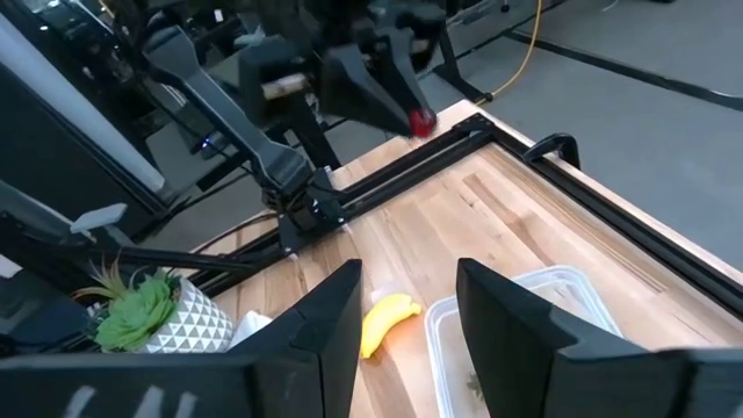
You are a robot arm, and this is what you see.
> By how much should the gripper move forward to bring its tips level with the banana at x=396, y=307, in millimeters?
314 mm from the fingertips.
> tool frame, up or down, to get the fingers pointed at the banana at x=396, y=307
It's down.
